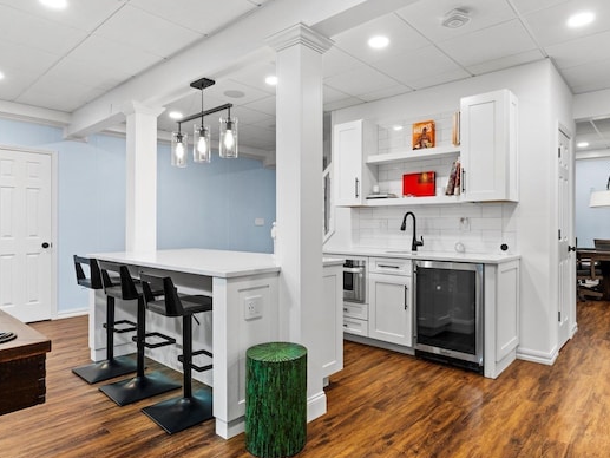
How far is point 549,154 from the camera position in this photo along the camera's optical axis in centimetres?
346

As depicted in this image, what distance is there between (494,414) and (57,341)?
4166 mm

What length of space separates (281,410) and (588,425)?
1818 millimetres

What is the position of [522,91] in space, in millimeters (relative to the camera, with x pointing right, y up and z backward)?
(1905, 1205, -3568)

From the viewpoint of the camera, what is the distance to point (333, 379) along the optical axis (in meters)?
3.18

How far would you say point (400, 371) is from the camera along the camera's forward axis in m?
3.35

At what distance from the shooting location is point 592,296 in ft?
21.2

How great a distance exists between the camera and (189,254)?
3.54 meters

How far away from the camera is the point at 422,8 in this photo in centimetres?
269

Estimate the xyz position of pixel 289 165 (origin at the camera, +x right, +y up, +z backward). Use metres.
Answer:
(-0.09, 0.38, -2.55)

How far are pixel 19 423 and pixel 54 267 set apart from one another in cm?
333

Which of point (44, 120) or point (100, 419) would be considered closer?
point (100, 419)

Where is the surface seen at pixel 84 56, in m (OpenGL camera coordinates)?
(-1.82, 1.43, -3.61)

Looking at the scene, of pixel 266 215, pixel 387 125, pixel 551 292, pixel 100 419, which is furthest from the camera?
pixel 266 215

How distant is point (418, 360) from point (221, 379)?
75.7 inches

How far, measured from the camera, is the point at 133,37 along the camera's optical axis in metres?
3.22

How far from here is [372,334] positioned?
12.8ft

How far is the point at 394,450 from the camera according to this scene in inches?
85.9

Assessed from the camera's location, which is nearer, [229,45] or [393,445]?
[393,445]

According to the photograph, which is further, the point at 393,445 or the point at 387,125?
the point at 387,125

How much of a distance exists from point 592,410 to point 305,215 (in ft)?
7.28

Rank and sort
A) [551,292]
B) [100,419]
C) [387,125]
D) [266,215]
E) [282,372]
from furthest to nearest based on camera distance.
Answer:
[266,215], [387,125], [551,292], [100,419], [282,372]

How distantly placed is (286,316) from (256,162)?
18.8ft
